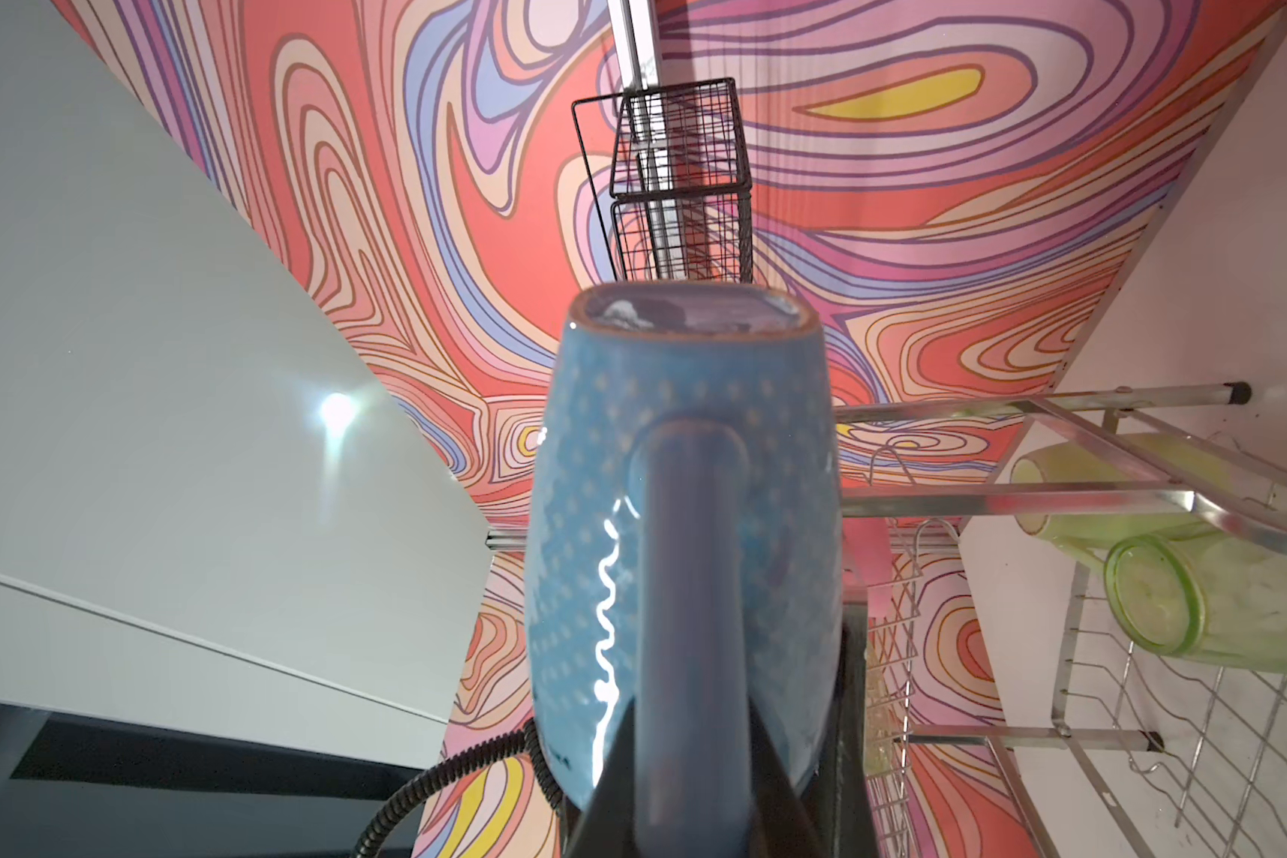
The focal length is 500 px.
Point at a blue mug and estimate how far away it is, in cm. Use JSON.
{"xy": [683, 551], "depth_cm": 7.2}
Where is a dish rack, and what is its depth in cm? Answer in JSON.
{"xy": [1253, 779], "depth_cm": 36.9}
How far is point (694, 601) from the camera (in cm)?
7.0
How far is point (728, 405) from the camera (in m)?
0.08
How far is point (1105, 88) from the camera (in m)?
0.41
